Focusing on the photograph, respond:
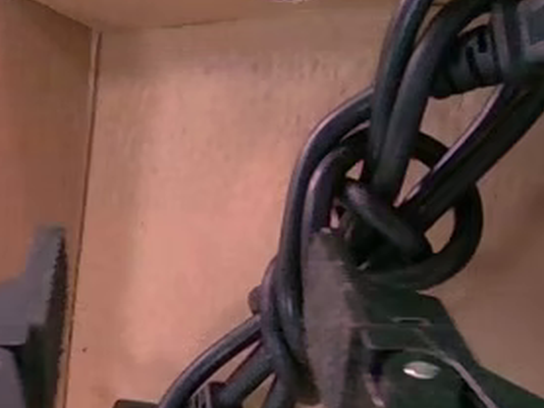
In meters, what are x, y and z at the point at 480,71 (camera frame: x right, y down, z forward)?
(0.039, -0.025, 0.173)

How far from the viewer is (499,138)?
17.8cm

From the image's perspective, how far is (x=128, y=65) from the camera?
0.919 ft

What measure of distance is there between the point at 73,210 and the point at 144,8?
0.071 m

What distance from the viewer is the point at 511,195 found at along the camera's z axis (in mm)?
222

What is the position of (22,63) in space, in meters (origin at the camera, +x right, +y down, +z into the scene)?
(-0.079, -0.044, 0.263)

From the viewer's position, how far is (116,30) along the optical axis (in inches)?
11.07

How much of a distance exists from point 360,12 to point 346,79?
0.018 metres

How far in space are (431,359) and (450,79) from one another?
69 millimetres

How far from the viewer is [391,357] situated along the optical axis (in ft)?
0.420

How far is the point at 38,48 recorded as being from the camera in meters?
0.267

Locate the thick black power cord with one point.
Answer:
[403,159]

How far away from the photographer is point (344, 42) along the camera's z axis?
246mm

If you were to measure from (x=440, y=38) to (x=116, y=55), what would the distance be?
0.140 m

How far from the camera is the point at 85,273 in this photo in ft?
0.935
